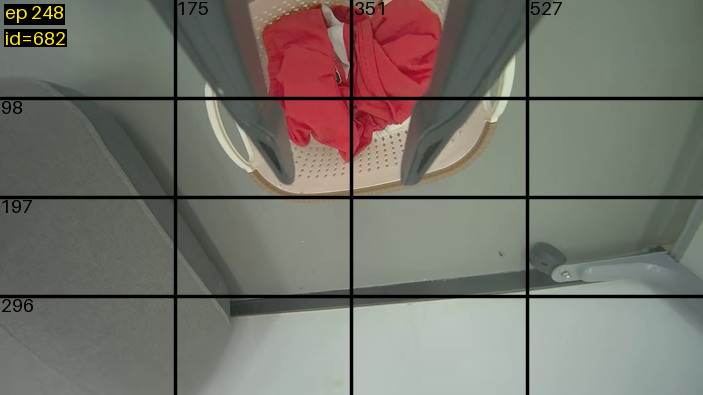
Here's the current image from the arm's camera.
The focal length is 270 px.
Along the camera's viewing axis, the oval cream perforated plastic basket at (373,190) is 362 mm out.
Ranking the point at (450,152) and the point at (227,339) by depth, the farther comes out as the point at (227,339).
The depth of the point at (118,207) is 396 mm.
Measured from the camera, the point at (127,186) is 415 mm away.
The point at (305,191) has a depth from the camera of 376 mm.
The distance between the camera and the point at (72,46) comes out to 430 mm.
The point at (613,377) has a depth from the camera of 384 mm.
